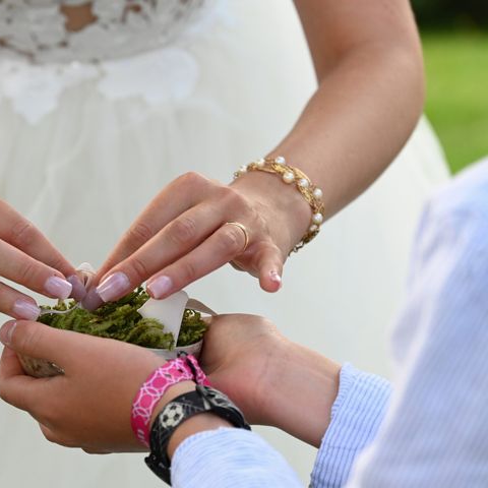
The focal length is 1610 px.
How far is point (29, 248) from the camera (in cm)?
105.5
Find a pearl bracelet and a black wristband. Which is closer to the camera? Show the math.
Pearl bracelet: at (300, 186), depth ~ 114.7 cm
Black wristband: at (181, 416), depth ~ 89.0 cm
Comparison: 89.0 < 114.7
Answer: black wristband
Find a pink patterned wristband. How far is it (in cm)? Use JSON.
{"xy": [159, 390], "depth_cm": 92.0}
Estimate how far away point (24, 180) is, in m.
1.268
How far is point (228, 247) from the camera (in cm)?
104.0
